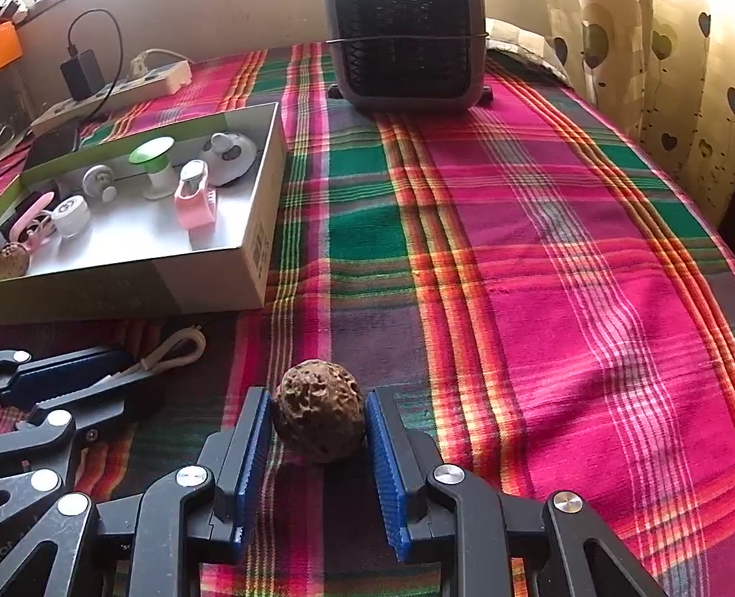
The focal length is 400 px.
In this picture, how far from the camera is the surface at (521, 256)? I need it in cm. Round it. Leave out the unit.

18

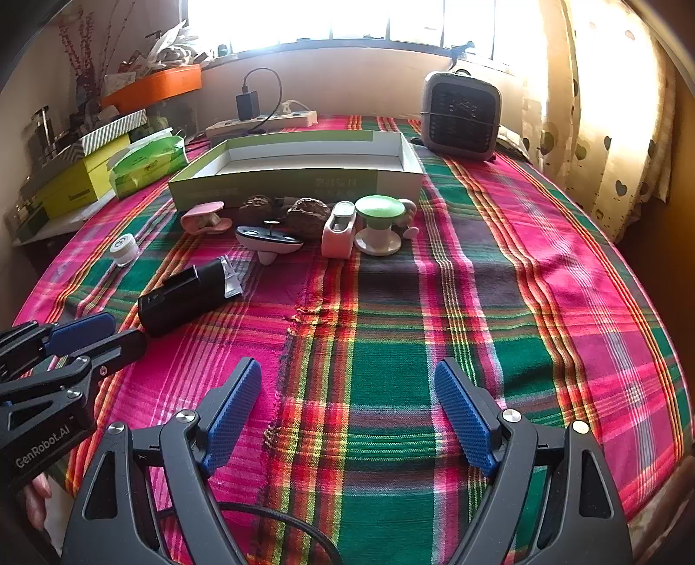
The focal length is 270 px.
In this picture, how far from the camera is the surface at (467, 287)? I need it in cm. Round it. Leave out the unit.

16

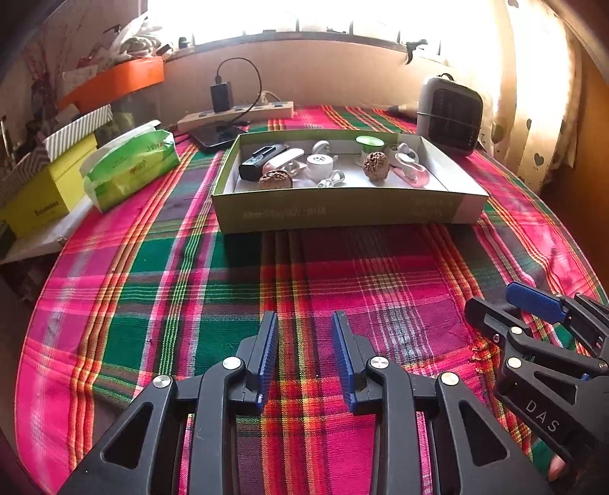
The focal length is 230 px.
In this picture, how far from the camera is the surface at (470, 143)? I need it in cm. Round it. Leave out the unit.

29

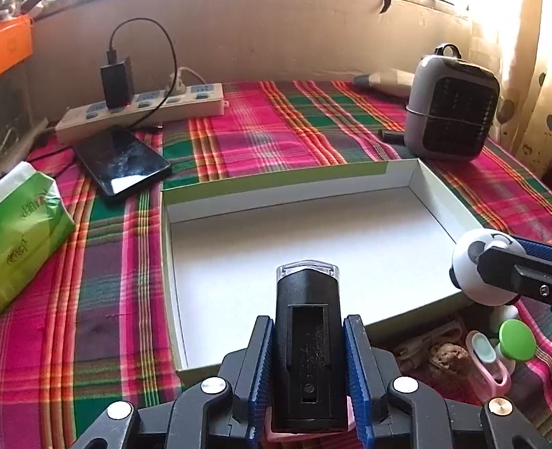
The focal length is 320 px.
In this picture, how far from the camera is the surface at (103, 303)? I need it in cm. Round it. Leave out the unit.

20

